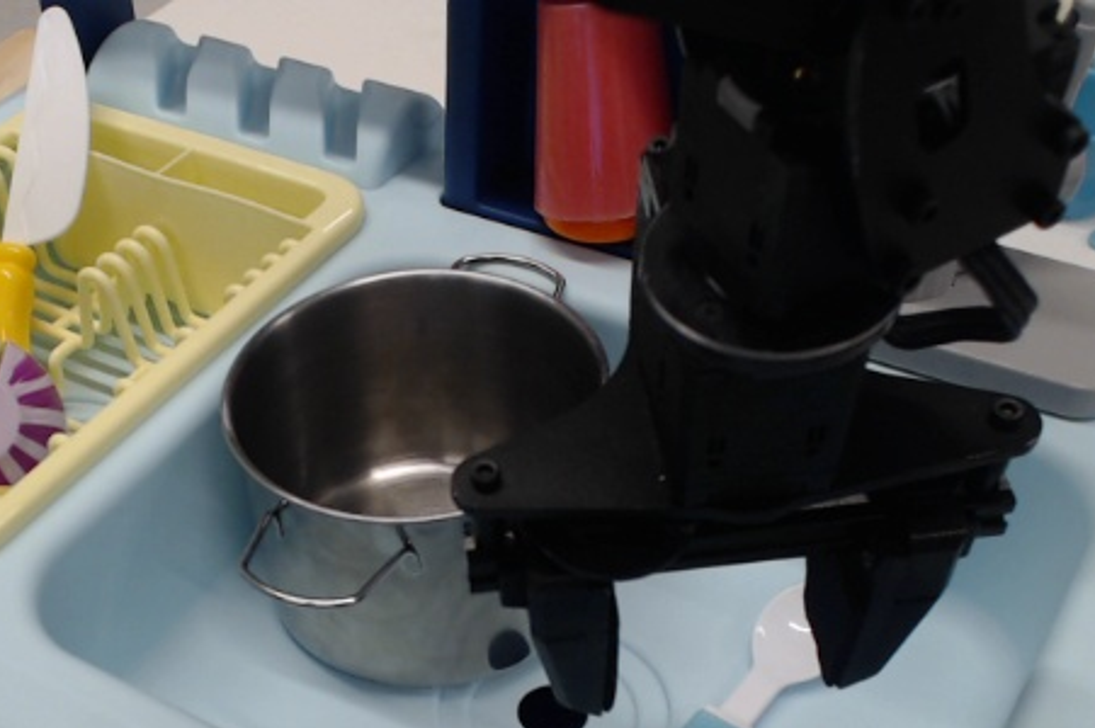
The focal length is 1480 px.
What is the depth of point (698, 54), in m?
0.20
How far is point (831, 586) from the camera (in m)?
0.30
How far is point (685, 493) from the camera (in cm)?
24.9
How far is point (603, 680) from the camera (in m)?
0.29
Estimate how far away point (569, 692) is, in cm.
29.3
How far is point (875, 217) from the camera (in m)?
0.19
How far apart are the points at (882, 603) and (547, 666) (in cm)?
6.4
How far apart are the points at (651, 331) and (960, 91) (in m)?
0.08
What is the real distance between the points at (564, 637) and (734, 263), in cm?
8.6
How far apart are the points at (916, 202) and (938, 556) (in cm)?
9.1
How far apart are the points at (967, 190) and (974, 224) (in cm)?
0.8
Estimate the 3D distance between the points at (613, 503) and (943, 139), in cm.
8.6
